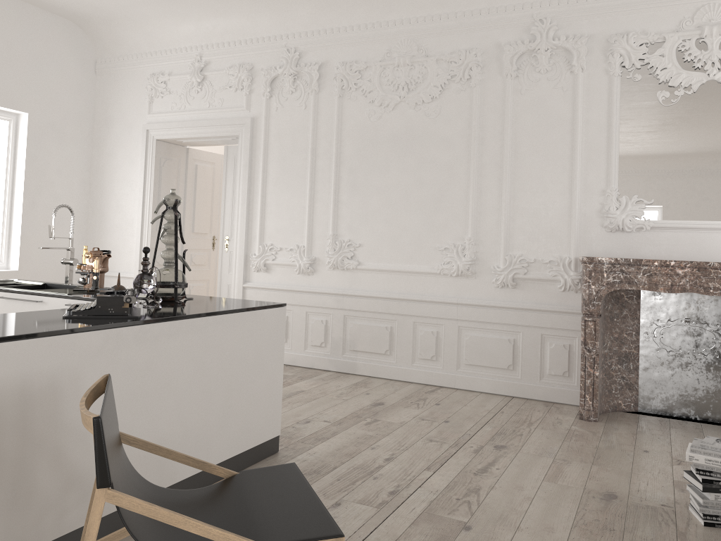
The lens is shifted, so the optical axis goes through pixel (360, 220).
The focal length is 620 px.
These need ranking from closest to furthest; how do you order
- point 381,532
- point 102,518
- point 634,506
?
point 102,518 < point 381,532 < point 634,506

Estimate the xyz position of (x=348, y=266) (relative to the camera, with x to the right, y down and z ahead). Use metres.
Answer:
(-0.11, 0.45, 6.13)

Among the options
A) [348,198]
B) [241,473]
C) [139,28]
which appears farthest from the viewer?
[139,28]

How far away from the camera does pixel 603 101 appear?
5.22 meters

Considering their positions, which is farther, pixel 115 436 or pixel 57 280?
pixel 57 280

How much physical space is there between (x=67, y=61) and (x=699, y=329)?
724 centimetres

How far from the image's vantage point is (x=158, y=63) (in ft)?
24.2

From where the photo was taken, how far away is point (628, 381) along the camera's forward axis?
5069 millimetres

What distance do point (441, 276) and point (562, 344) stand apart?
1.20 metres

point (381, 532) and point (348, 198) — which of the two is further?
point (348, 198)

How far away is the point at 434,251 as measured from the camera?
5.79 m

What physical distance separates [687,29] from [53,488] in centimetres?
524

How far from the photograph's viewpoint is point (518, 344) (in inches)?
213

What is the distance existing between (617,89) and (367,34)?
243 cm

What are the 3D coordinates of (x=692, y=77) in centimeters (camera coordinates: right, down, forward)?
(263, -113, 493)

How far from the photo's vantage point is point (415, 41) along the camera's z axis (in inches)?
236

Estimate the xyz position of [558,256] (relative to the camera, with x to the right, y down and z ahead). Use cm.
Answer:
(168, 31, 529)

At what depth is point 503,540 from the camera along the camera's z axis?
2697 millimetres

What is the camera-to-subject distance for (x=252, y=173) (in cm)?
673

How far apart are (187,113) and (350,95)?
6.82ft

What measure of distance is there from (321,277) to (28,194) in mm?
3547

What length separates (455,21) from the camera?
5802mm

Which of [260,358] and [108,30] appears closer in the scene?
[260,358]
